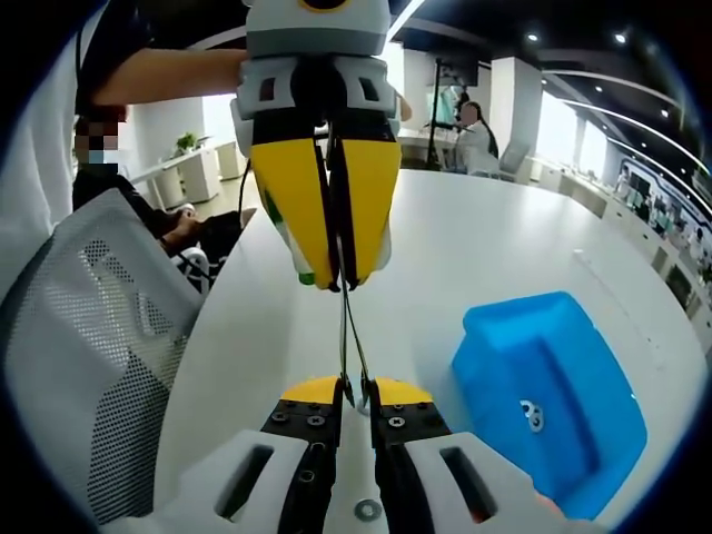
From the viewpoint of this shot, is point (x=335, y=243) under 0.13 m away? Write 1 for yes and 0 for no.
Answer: 1
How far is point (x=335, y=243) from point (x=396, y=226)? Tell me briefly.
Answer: Roughly 0.272 m in a straight line.
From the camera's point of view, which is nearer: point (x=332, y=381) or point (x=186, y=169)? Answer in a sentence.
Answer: Point (x=332, y=381) sits closer.
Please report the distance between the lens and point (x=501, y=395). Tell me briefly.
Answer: 0.094 m, roughly.
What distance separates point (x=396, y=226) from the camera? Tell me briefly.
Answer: Approximately 0.337 m.
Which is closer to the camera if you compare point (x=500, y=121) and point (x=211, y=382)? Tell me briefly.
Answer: Point (x=211, y=382), I think.
